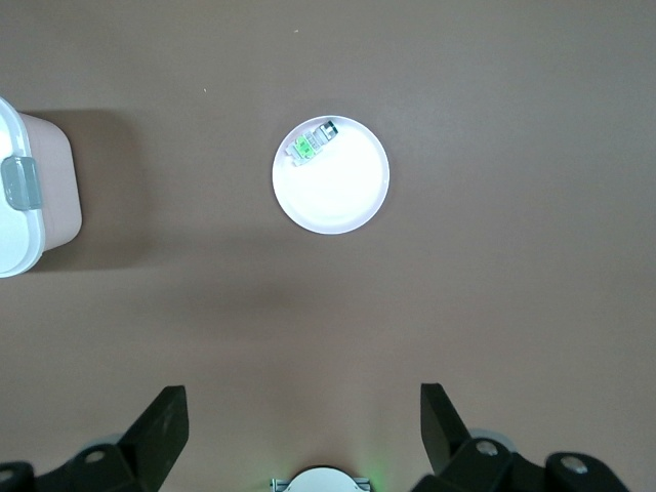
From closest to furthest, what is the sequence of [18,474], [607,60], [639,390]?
[18,474] → [607,60] → [639,390]

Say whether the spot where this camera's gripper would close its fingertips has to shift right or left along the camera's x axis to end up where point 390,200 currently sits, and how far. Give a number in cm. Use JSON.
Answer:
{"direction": "right", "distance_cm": 10.8}

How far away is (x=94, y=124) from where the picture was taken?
628 millimetres

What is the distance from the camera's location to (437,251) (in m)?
0.667

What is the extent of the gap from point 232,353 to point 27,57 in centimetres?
57.1

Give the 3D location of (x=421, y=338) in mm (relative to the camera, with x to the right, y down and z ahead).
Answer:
(160, 160, 696)

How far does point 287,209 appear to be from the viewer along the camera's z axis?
640 mm

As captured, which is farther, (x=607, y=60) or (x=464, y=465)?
(x=607, y=60)

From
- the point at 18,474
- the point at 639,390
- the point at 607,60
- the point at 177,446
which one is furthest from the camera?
the point at 639,390

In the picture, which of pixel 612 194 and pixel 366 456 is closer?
pixel 612 194

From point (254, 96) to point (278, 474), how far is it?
0.677m

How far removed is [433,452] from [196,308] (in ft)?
2.013

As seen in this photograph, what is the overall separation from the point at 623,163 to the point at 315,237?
51.9cm

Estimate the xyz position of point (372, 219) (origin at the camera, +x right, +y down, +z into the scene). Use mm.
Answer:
(70, -46, 657)

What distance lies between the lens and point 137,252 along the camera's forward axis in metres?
0.667

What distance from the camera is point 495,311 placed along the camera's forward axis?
68.7cm

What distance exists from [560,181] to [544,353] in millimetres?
301

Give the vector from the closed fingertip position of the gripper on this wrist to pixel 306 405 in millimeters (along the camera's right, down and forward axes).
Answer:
(-32, 227, 555)

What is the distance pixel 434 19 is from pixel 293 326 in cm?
54.1

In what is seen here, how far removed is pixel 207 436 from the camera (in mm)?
730

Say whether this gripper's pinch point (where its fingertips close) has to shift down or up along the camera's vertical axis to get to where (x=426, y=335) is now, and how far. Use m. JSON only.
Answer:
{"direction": "down", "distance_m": 0.095}

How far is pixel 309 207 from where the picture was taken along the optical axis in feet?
2.131

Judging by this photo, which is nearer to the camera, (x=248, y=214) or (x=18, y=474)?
(x=18, y=474)

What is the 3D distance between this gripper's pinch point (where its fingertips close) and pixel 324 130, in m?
0.501

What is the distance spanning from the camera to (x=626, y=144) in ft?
2.085

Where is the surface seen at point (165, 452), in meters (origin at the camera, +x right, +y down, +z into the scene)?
(-0.054, 0.067, 0.129)

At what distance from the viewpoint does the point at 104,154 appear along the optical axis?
0.636 meters
